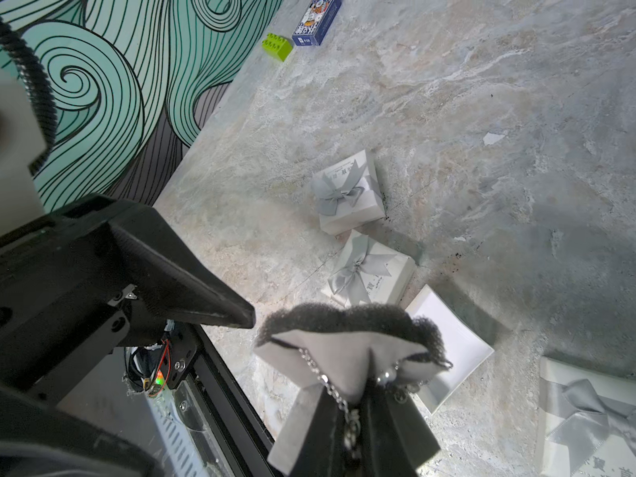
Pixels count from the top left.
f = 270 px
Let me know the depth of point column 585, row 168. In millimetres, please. Depth: 224 millimetres.
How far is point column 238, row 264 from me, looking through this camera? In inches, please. Somewhere near 16.7 inches.
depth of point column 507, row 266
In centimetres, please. About 23.6 centimetres.
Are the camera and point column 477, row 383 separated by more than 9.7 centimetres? yes
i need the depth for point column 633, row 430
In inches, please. Around 6.0 inches.
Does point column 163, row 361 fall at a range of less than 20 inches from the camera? yes
